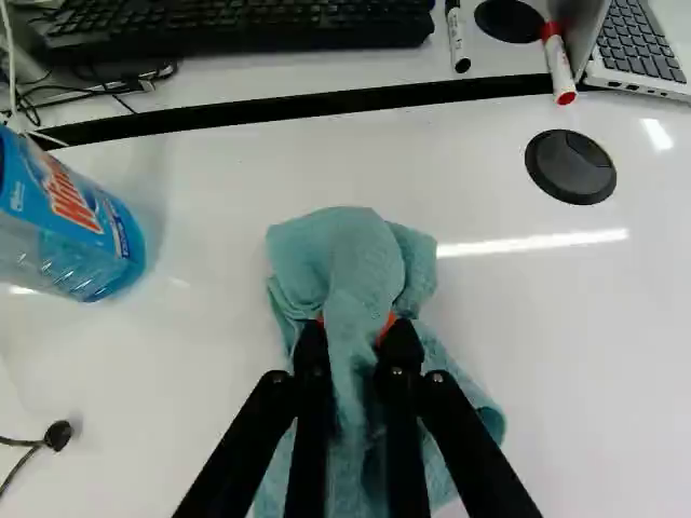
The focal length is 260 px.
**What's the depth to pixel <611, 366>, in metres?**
Approximately 0.196m.

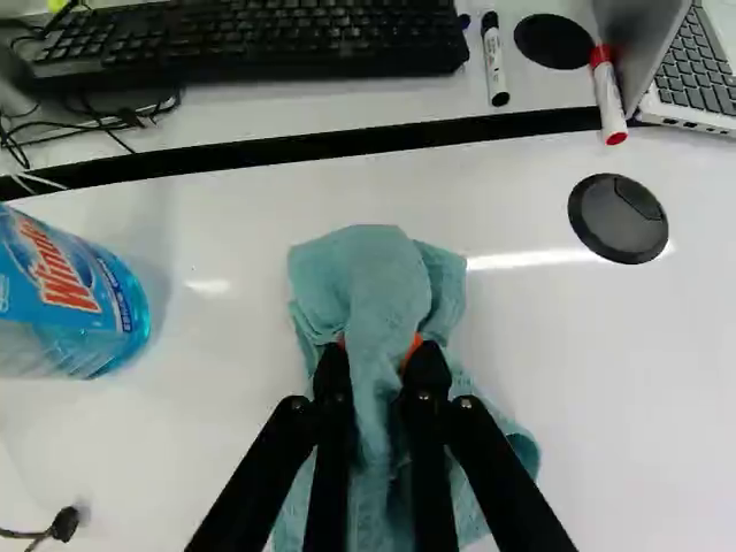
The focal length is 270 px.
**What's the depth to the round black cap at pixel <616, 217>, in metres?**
Approximately 0.240m.

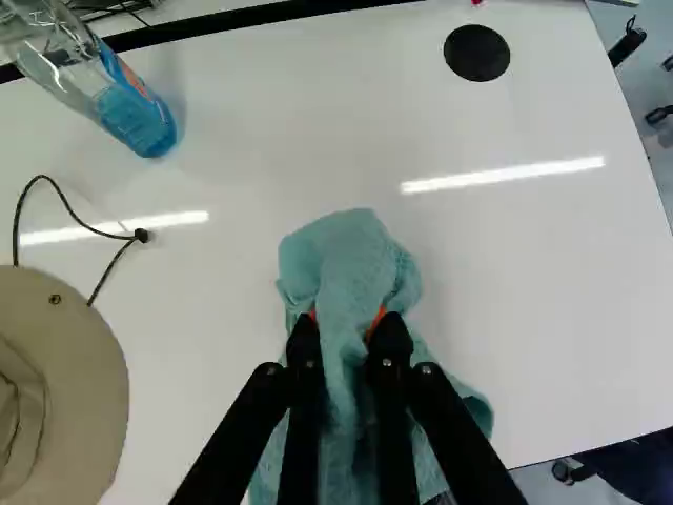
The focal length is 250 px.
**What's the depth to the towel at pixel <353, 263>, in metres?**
Approximately 0.133m.

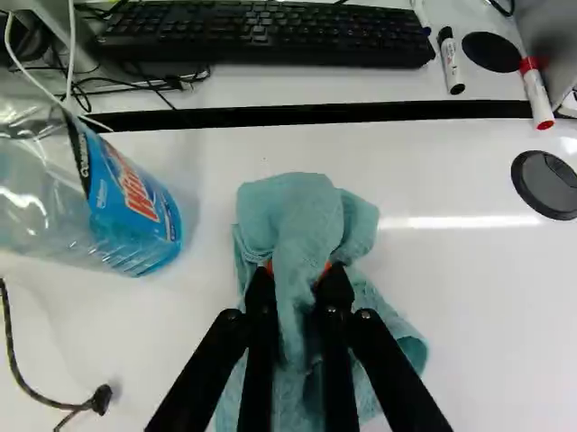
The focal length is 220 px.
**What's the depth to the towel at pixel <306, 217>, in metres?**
Approximately 0.136m.

